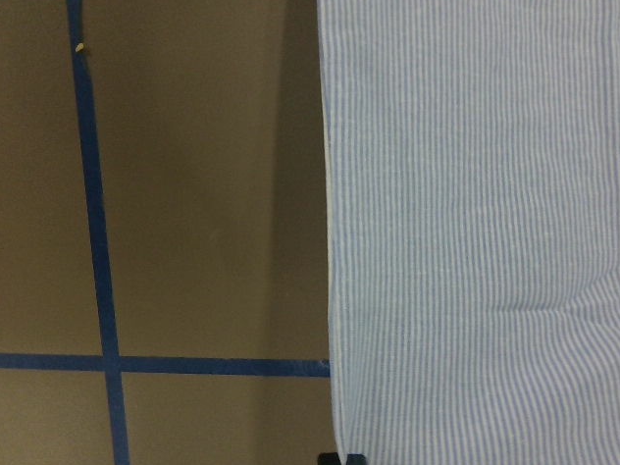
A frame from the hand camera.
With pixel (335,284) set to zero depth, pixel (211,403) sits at 4.8 centimeters.
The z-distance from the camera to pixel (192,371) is 26.2 centimeters.
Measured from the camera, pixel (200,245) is 25.1 centimeters away.
